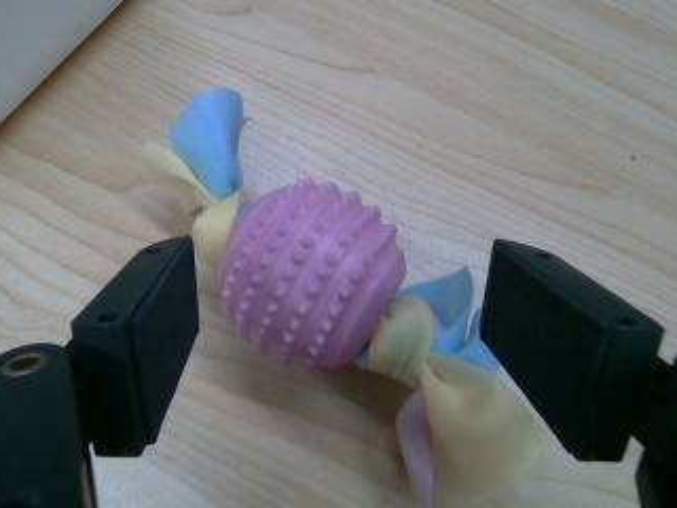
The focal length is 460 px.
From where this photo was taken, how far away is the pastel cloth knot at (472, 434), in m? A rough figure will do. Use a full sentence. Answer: Relative to the camera, the pastel cloth knot at (472, 434) sits at a depth of 0.12 metres.
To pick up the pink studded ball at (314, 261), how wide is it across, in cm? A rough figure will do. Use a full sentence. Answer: The pink studded ball at (314, 261) has a width of 5 centimetres.
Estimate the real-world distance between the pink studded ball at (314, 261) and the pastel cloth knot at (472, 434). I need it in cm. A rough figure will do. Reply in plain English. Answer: Straight-line distance, the pink studded ball at (314, 261) to the pastel cloth knot at (472, 434): 6 centimetres.
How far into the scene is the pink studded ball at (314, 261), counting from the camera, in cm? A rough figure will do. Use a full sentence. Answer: In camera coordinates, the pink studded ball at (314, 261) has a depth of 12 centimetres.
